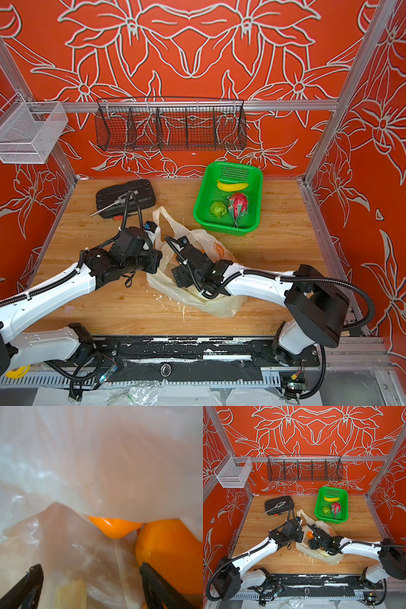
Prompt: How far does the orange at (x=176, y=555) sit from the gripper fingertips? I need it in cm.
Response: 8.6cm, roughly.

